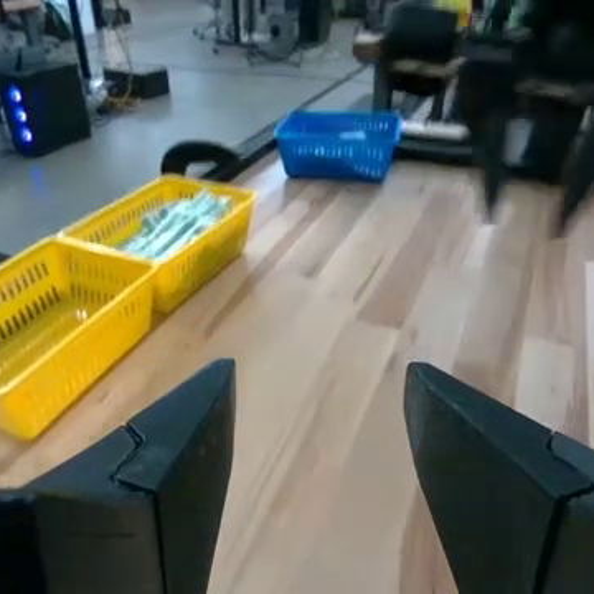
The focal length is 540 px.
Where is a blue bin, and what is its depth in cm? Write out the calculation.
Position in the image: (334, 142)
Edges: (279, 144), (393, 147)
Size in the image = √((393 − 279)² + (147 − 144)²) = 114 px
Physical size ≈ 13.9 cm
Distance from the camera = focal length × physical size ÷ size in the image = 540 × 13.9 ÷ 114 = 65.8 cm
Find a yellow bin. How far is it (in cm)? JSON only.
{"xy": [15, 344], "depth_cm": 41.2}
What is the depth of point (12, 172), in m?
3.183
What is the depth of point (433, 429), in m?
0.091
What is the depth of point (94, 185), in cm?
296.0
